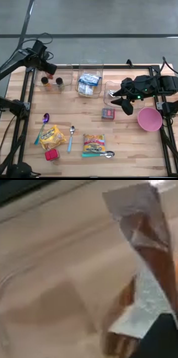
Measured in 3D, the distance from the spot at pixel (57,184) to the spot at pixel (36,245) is 4.0 centimeters.
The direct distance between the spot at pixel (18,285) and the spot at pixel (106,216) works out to 6.9 centimeters.
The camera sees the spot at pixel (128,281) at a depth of 24.8 centimeters.
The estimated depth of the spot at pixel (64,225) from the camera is 25.2 centimeters.
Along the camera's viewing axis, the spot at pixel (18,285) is 25.3 centimeters out.
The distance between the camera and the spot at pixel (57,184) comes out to 25.2 centimeters.
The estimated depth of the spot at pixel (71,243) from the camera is 25.1 centimeters.
